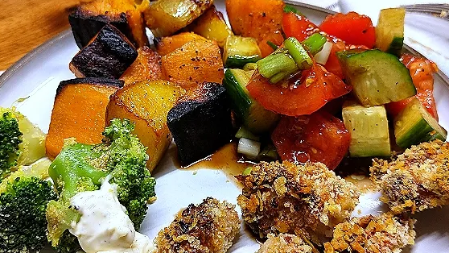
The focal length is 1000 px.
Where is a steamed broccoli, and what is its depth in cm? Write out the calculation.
Location: (92, 175)
Opposite edges: (48, 229), (138, 140)
Span in the image = sqrt((138 - 48)^2 + (229 - 140)^2) = 127 px
Real span ≈ 6.1 cm
Distance = focal length * real span / span in the image = 1000 * 6.1 / 127 = 48.0 cm
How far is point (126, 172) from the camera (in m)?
0.476
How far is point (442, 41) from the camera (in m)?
0.613
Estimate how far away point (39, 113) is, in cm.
55.4
